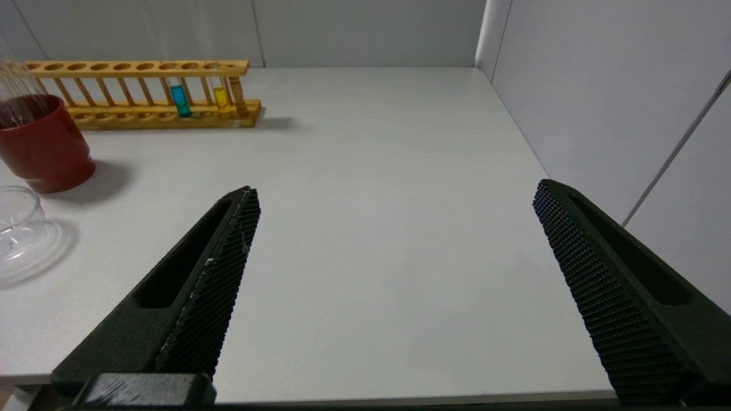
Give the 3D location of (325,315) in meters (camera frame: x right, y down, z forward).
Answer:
(-0.037, 0.090, 0.315)

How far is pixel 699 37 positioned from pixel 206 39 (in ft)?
2.253

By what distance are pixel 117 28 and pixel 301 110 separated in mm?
379

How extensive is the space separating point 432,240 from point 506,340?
0.401 ft

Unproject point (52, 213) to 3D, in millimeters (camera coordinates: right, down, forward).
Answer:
(-352, 4, 410)

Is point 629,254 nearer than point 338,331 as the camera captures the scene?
Yes

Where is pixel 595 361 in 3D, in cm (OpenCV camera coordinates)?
(17.7, 11.8, 28.7)

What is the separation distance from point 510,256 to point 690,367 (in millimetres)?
316

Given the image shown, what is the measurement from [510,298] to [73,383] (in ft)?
1.062

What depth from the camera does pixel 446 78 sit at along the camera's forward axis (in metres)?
0.672

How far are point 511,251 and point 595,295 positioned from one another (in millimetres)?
295

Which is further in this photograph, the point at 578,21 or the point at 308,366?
the point at 578,21

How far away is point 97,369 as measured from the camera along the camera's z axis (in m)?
0.065

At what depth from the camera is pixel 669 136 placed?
0.294 m

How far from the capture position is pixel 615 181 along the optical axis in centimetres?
35.5

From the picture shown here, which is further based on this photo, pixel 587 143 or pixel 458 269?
pixel 587 143

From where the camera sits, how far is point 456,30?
666 millimetres

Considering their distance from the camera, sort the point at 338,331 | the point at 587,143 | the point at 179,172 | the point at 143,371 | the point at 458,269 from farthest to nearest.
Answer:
the point at 179,172 > the point at 587,143 > the point at 458,269 > the point at 338,331 > the point at 143,371

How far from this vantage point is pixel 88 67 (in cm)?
48.7

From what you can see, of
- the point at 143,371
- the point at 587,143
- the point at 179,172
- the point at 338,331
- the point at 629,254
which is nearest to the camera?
the point at 143,371

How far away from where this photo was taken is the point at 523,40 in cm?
52.7

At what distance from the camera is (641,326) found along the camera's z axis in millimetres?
77

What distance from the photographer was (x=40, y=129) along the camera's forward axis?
386mm
